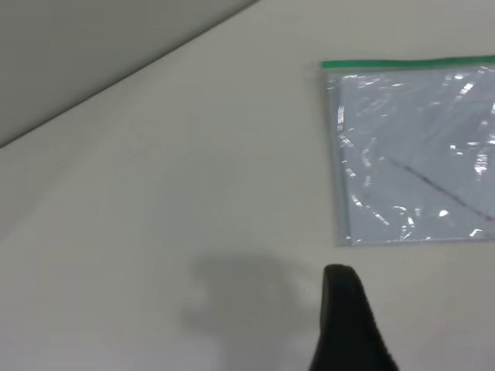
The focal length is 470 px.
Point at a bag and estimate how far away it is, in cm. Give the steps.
Pixel: (418, 155)
Edges: (407, 60), (413, 242)
Size in pixels = sqrt((413 - 407)**2 + (242 - 60)**2) = 182 px
True size ~ 23.7 cm
Depth = focal length * true size / size in pixels = 470 * 23.7 / 182 = 61.2 cm
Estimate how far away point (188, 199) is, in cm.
60.4
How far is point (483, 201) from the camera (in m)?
0.59
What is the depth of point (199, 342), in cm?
57.5
